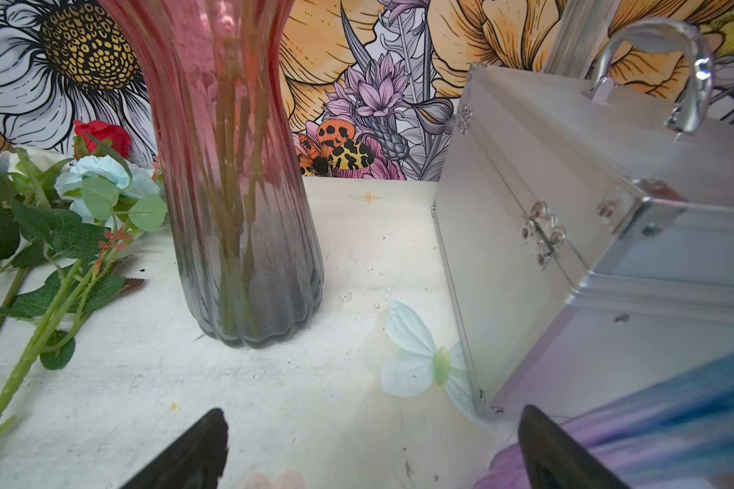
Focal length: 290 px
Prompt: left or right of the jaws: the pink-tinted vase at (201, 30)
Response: Left.

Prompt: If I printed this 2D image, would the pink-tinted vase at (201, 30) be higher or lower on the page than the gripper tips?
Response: Higher.

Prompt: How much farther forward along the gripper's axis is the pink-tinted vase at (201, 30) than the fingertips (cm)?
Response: Approximately 6.9 centimetres.

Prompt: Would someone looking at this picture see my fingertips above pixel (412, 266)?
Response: No.

